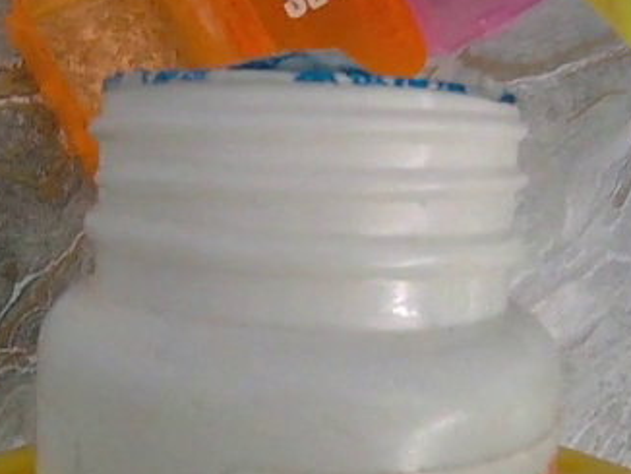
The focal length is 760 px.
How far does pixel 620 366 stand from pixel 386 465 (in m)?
0.138

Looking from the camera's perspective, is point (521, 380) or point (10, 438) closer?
point (521, 380)

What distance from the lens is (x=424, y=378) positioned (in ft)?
0.179

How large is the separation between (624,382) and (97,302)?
0.146 metres

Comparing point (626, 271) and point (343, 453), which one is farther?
point (626, 271)

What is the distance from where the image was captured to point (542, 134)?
164 mm

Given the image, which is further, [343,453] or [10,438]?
[10,438]

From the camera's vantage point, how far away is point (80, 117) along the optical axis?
4.37 inches

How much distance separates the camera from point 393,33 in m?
0.123

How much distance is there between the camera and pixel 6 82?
0.120m

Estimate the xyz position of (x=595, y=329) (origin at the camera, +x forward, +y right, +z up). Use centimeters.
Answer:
(17.1, 6.1, -2.0)

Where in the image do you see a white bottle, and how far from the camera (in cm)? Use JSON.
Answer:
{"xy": [293, 364], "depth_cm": 5.3}

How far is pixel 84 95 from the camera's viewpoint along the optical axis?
110 mm

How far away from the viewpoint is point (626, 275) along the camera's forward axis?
174mm

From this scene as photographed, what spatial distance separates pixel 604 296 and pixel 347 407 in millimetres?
135

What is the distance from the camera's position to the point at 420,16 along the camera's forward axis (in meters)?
0.125

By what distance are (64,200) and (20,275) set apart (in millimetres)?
14

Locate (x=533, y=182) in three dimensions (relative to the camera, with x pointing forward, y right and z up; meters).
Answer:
(0.163, 0.046, 0.012)
